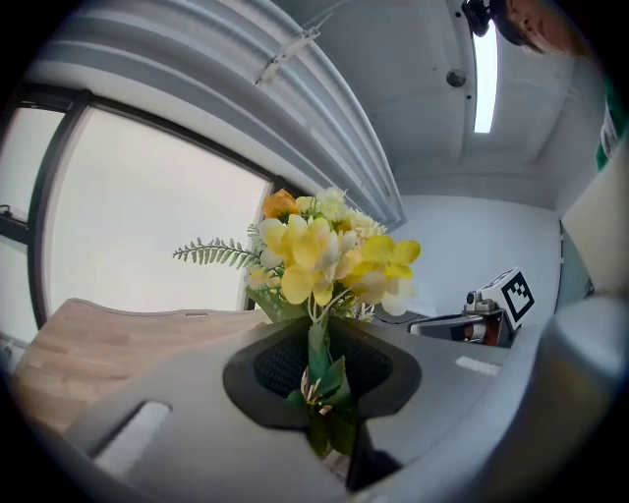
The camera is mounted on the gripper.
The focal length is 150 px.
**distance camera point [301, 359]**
8.8 centimeters

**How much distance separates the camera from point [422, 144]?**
185.0 centimeters

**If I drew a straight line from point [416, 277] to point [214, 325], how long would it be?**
247.8 centimeters

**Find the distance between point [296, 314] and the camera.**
10.4 centimeters

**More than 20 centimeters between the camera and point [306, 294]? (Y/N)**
N

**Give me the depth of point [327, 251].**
9.6 centimeters

